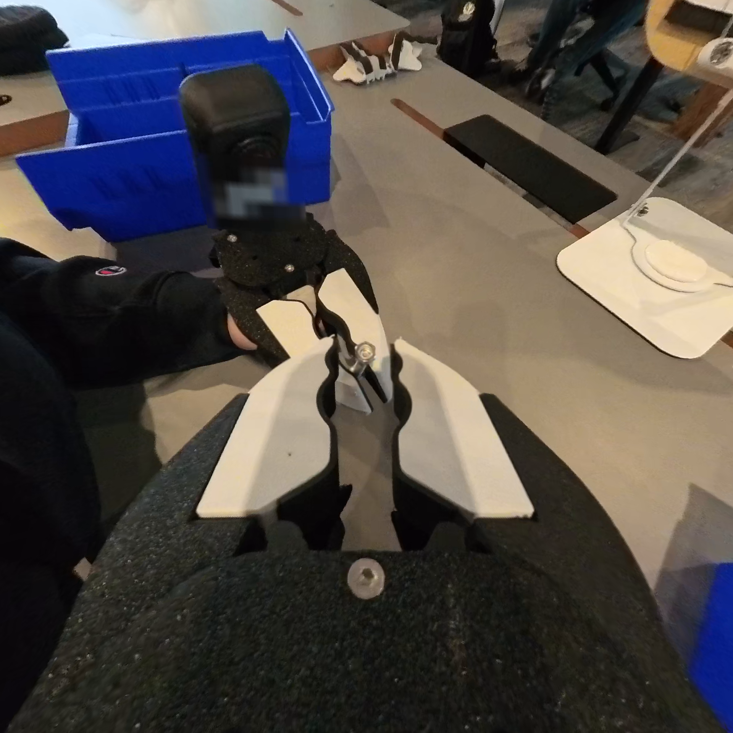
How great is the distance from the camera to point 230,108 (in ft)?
0.415

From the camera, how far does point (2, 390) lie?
0.163 m

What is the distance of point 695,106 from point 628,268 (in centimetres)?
228.9

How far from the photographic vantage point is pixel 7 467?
5.75 inches

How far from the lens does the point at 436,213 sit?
1.283ft

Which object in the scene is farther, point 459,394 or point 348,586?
point 459,394

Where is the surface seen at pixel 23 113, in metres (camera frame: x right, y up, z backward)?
(-0.469, 0.346, -0.420)

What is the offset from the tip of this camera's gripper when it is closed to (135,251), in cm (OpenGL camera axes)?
(-26.2, 12.0, -20.7)

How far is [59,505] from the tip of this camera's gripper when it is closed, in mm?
191

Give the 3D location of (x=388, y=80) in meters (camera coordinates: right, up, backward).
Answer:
(0.039, 0.514, -0.553)

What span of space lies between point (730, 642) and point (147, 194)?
1.881 ft

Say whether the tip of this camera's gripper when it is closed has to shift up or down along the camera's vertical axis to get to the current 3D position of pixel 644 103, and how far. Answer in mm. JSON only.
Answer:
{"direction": "up", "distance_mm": 1608}

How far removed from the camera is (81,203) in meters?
0.303

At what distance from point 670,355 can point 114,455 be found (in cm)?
50.8

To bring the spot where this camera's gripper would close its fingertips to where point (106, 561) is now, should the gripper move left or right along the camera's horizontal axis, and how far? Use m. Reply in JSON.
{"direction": "left", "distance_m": 0.046}

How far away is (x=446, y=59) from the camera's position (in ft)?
6.583

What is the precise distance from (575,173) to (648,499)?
431 millimetres

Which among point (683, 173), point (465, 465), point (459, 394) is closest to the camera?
point (465, 465)

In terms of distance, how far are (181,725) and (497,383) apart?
287 millimetres

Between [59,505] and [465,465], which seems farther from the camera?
[59,505]

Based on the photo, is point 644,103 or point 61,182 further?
point 644,103

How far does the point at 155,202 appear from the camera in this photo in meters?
0.327

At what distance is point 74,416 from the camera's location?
0.209 meters

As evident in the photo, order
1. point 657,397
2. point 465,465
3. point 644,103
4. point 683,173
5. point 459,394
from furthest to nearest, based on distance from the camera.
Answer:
point 644,103 > point 683,173 > point 657,397 > point 459,394 > point 465,465

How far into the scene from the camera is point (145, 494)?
65mm

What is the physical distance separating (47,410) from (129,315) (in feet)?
0.278

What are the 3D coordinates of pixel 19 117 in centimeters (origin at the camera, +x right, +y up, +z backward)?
(-46.9, 33.7, -41.5)
